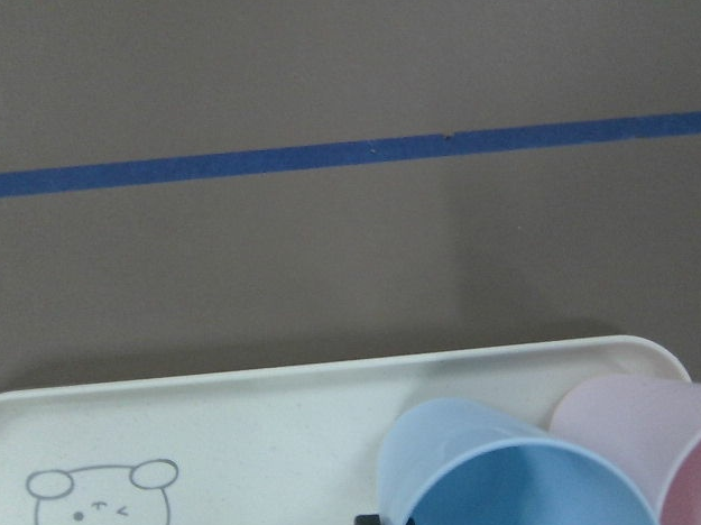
**Question:** Work out how much farther pixel <310, 325> lies from the camera than pixel <441, 444> does. In centimetres, please. Leave out the unit.
**Answer:** 3.4

**Question:** How much distance separates the camera from the cup at <516, 487> (centimetres)? Leave out the unit.
**Answer:** 20.9

**Question:** does the camera sit more than 16 centimetres from pixel <139, 376>
**Answer:** yes

**Question:** What's the depth of pixel <597, 394> in this frame (centimetres)? Leave out the unit.
**Answer:** 21.1

**Question:** What's the distance to pixel <429, 164> from the camera position (centimetres)? Leave out the unit.
**Answer:** 22.4

**Question:** Report the depth value at pixel <56, 413>. In centimetres, please. Leave out the unit.
**Answer:** 20.9

**Question:** how far between pixel <429, 164> and the cup at <516, 487>
In centimetres, please. Leave out the unit.
**Answer:** 13.7

